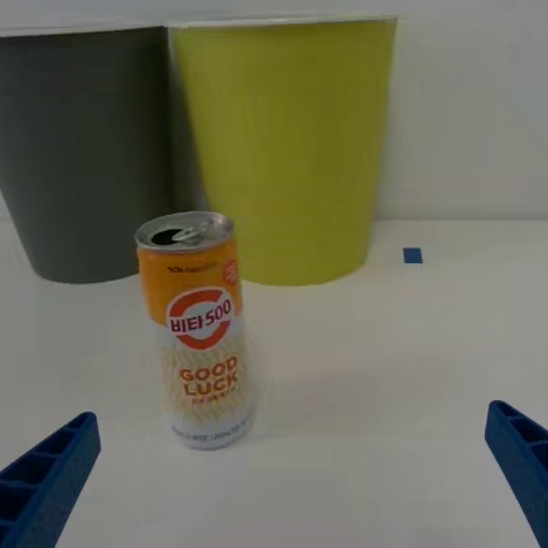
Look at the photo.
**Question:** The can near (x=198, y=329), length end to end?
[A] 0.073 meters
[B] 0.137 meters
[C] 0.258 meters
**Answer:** B

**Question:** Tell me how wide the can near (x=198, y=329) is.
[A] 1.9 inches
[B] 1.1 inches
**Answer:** A

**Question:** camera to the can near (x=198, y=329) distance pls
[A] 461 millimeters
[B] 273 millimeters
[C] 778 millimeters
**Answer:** B

